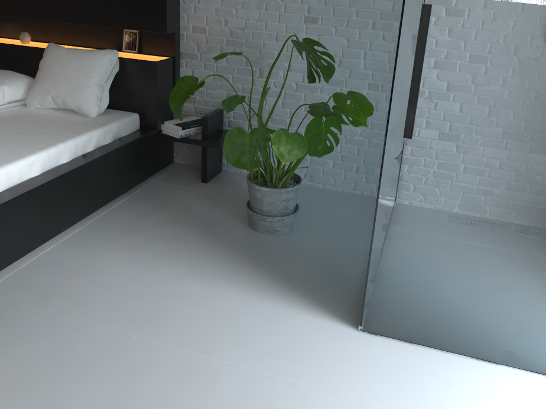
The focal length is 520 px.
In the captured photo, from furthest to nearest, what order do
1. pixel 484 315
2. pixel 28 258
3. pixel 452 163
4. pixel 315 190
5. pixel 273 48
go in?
pixel 315 190
pixel 273 48
pixel 28 258
pixel 484 315
pixel 452 163

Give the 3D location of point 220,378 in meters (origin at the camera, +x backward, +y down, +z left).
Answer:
(-1.87, 0.60, 0.18)

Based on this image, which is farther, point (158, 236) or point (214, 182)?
point (214, 182)

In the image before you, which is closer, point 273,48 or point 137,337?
point 137,337

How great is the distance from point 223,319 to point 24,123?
1.73 metres

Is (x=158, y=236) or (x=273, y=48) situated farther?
(x=273, y=48)

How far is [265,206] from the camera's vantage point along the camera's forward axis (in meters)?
2.77

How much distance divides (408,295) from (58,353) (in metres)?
1.29

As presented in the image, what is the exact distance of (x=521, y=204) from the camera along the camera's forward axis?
5.74ft

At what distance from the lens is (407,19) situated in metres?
1.63

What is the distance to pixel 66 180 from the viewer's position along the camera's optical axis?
8.58 feet

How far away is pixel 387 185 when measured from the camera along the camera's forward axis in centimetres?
187

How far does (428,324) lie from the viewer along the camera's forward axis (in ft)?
6.67

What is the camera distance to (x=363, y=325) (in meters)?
2.12

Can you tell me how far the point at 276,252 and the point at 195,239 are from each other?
1.42 feet

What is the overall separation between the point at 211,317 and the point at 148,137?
150cm

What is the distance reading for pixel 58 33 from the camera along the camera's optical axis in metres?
3.58

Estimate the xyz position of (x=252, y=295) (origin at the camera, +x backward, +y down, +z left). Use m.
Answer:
(-2.32, 0.39, 0.09)

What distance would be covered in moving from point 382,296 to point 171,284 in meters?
0.93

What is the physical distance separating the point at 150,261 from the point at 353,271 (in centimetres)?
97

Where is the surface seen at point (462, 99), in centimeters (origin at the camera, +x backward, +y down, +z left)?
(-167, -34, -62)

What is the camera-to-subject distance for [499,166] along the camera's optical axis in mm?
1722

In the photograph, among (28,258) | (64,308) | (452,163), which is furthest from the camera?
(28,258)
